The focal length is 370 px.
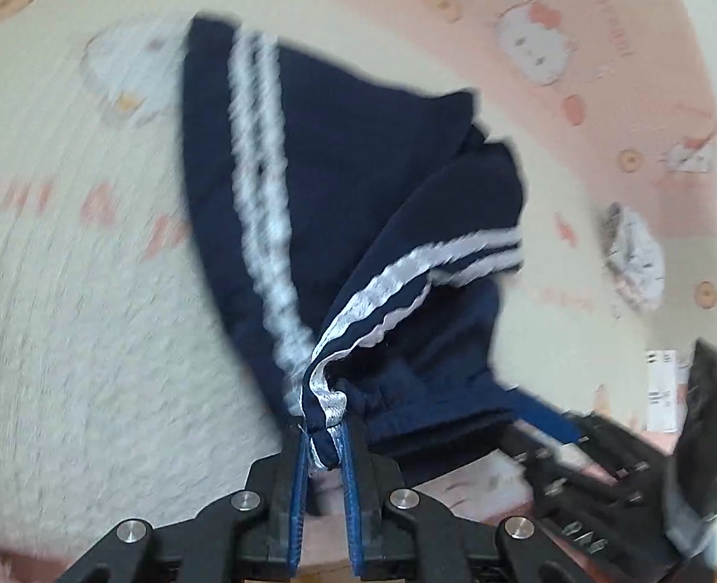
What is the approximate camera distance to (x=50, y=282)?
0.111 metres

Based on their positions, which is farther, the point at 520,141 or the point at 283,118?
the point at 520,141

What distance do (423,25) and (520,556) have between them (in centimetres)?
48.5

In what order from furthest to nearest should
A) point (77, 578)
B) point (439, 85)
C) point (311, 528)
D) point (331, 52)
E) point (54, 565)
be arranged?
point (439, 85)
point (331, 52)
point (311, 528)
point (54, 565)
point (77, 578)

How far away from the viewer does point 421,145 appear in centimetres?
21.0

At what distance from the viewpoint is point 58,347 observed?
107mm

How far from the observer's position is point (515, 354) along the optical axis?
0.276m

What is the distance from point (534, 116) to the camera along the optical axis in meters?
0.480

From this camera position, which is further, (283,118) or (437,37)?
(437,37)

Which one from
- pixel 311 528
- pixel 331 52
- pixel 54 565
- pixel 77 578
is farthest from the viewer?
pixel 331 52

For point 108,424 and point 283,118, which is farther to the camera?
point 283,118

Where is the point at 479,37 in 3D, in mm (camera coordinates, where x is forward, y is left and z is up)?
(445, -187, 384)

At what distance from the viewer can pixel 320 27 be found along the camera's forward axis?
0.250m

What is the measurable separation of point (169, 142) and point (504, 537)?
0.651ft

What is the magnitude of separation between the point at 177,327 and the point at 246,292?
0.106 ft

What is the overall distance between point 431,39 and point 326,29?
174mm

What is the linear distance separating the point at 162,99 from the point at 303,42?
129 millimetres

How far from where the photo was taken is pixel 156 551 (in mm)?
52

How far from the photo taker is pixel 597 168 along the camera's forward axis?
0.602m

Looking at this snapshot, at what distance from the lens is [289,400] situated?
5.23 inches

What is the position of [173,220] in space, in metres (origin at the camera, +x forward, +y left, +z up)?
(0.149, 0.081, 0.033)

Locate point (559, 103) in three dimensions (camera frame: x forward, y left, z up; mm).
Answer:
(529, -357, 338)

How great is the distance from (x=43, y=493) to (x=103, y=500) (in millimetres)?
26
